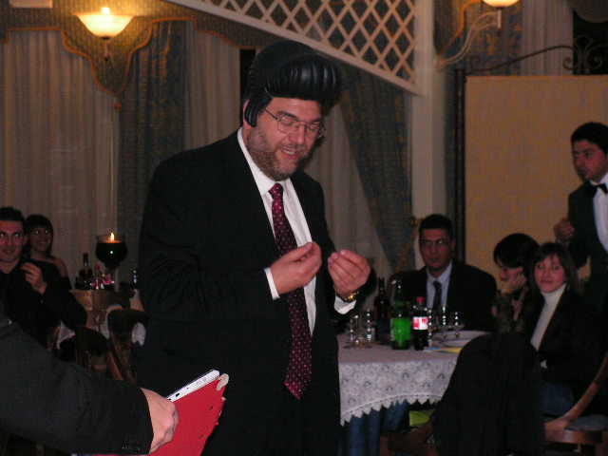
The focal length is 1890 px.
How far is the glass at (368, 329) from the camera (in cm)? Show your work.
Endpoints: (368, 309), (368, 345)
Physical size: about 15.7 cm
Size in the image = 345 - 309 = 36 px
Depth = focal length * physical size / size in the image = 1890 * 15.7 / 36 = 824.2 cm
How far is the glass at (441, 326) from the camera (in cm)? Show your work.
Endpoints: (442, 308), (439, 345)
Physical size: about 16.1 cm
Size in the image = sqrt((442 - 439)^2 + (345 - 308)^2) = 37 px
Depth = focal length * physical size / size in the image = 1890 * 16.1 / 37 = 822.4 cm
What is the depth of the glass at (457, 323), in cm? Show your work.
Endpoints: (454, 311), (459, 337)
Physical size: about 12.2 cm
Size in the image = sqrt((459 - 454)^2 + (337 - 311)^2) = 26 px
Depth = focal length * physical size / size in the image = 1890 * 12.2 / 26 = 886.8 cm
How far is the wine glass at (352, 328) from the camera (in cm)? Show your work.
Endpoints: (353, 313), (353, 347)
Physical size: about 14.5 cm
Size in the image = 347 - 313 = 34 px
Depth = focal length * physical size / size in the image = 1890 * 14.5 / 34 = 806.0 cm
